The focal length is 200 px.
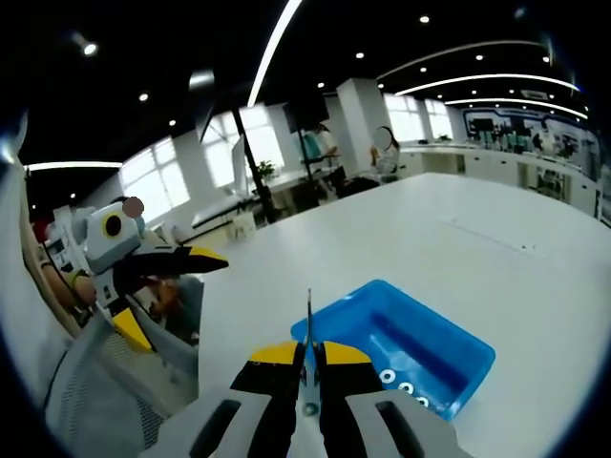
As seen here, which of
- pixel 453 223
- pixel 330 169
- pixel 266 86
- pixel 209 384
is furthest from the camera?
pixel 266 86

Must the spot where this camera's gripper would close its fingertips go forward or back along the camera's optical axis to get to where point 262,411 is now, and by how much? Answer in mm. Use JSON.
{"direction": "back", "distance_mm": 82}

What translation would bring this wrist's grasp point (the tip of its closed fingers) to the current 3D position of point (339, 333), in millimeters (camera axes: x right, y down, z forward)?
(33, 43, 95)

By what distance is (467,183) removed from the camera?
0.645 m

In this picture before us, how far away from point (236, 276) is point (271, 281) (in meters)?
0.109

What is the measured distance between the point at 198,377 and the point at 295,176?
227.7 centimetres

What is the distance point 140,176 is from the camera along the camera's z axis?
304.7 cm

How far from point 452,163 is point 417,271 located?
3.696 meters

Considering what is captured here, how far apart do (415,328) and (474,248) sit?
0.247 m

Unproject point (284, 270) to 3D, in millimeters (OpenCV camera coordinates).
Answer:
(-48, 53, 416)

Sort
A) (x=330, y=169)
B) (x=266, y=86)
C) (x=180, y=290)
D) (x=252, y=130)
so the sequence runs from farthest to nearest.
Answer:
(x=252, y=130)
(x=266, y=86)
(x=330, y=169)
(x=180, y=290)

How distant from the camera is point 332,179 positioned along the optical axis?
2.365 meters

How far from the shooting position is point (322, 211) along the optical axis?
0.722 meters

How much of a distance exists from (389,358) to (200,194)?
172.64 inches

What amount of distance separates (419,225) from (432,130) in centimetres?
619.1

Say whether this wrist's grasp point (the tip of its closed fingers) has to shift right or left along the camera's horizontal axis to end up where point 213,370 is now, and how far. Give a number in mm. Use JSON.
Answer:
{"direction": "left", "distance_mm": 133}

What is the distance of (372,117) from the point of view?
3213 millimetres

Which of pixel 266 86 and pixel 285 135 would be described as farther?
pixel 285 135

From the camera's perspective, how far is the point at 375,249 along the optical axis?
1.298ft

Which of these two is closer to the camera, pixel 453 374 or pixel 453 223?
pixel 453 374

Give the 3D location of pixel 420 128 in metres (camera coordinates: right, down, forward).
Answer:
(3.188, -3.319, 4.374)

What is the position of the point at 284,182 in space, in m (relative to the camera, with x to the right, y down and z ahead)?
(-0.257, -0.664, 2.069)

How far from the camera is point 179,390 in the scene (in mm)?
173

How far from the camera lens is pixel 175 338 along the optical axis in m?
0.235

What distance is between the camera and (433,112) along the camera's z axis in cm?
418.2

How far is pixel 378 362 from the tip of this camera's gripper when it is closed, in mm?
110

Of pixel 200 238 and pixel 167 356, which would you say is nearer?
pixel 167 356
